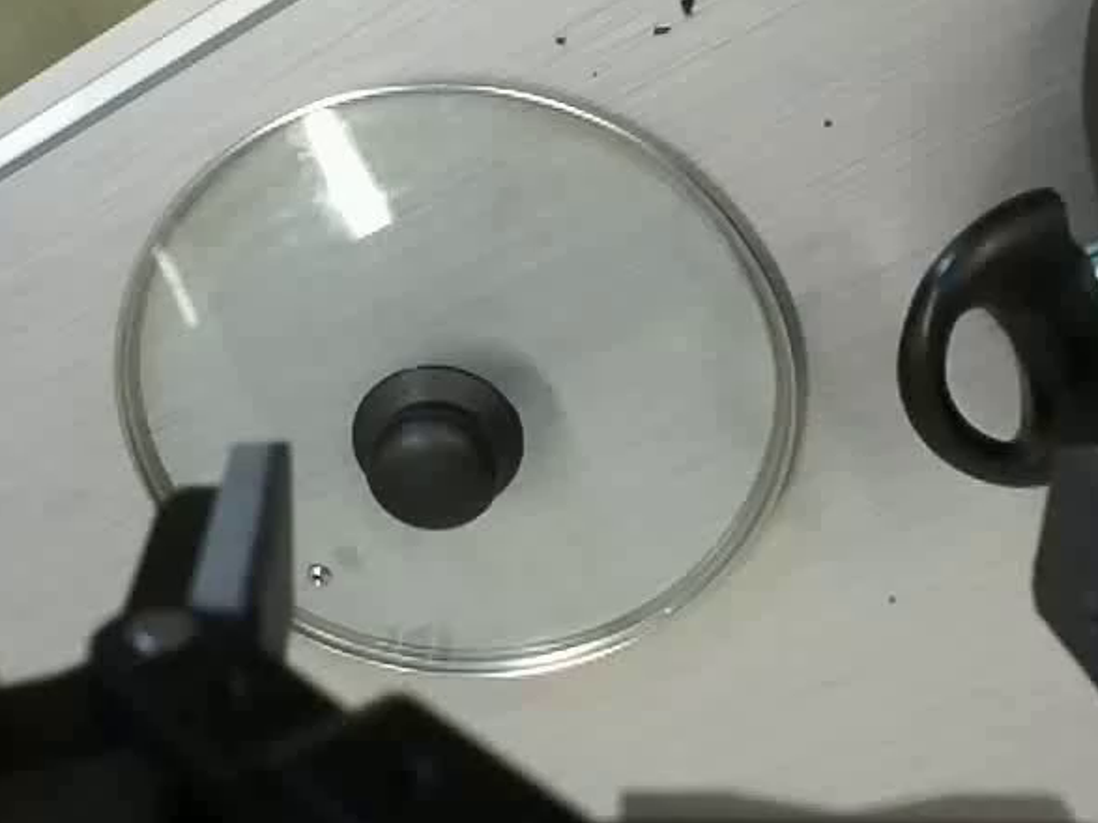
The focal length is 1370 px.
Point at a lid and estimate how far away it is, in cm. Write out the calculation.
Location: (455, 292)
Opposite edges: (229, 152), (700, 587)
Apparent span = sqrt((700 - 229)**2 + (587 - 152)**2) = 641 px
Real span ~ 24.3 cm
Depth = focal length * real span / apparent span = 1370 * 24.3 / 641 = 51.9 cm
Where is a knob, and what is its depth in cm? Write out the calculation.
Location: (440, 442)
Opposite edges: (376, 384), (493, 500)
Apparent span = sqrt((493 - 376)**2 + (500 - 384)**2) = 165 px
Real span ~ 5.7 cm
Depth = focal length * real span / apparent span = 1370 * 5.7 / 165 = 47.3 cm
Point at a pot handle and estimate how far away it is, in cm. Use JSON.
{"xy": [1012, 268], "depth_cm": 34.9}
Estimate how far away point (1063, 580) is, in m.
0.157
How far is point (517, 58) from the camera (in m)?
0.446
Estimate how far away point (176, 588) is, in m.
0.128
